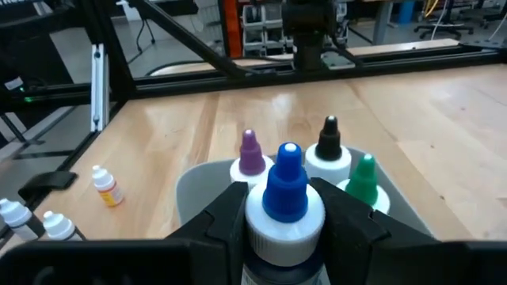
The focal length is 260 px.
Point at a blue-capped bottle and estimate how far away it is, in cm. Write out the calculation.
Position in the image: (283, 210)
Edges: (285, 143), (285, 266)
Size in pixels = 266 - 143 = 123 px
Real size ≈ 4.0 cm
Distance from the camera = focal length · real size / size in pixels = 260 · 4.0 / 123 = 8.5 cm
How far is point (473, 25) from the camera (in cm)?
318.3
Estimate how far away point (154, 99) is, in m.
0.49
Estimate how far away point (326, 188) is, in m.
0.09
